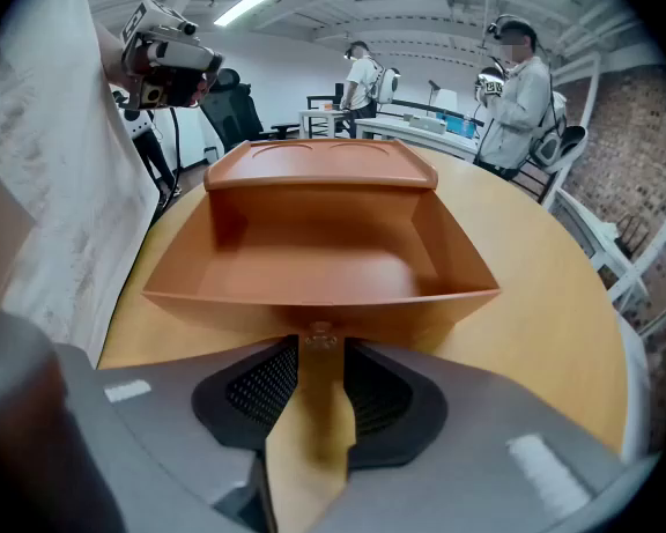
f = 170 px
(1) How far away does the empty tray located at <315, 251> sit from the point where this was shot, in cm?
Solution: 16.5
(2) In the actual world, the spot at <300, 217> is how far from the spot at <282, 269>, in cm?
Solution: 8.0
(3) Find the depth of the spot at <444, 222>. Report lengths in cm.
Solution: 14.6
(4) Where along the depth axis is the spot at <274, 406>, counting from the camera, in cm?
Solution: 7.7
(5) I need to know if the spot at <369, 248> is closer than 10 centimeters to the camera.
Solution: no
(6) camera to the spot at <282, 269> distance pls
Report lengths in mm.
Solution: 156
